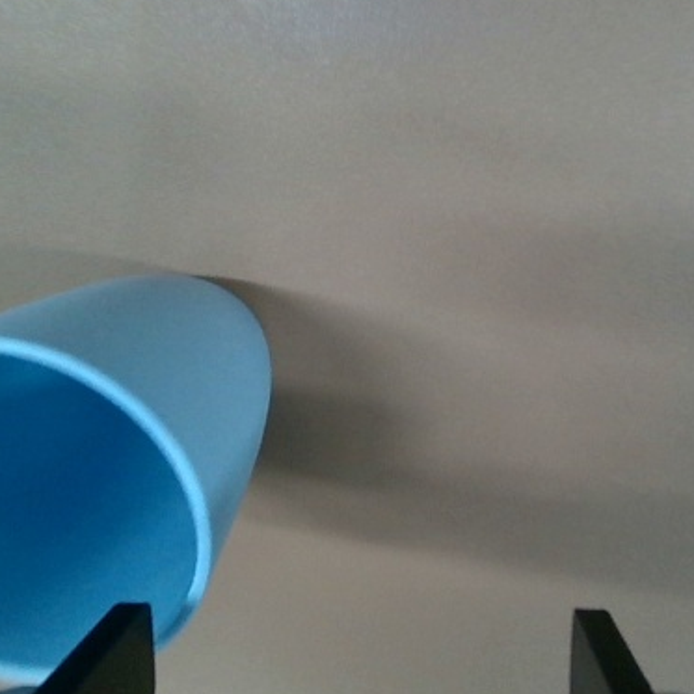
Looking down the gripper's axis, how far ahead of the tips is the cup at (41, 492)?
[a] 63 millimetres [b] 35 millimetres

b

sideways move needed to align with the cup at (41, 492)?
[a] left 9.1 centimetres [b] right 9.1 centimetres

a

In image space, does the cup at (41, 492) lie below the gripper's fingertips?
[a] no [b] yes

a

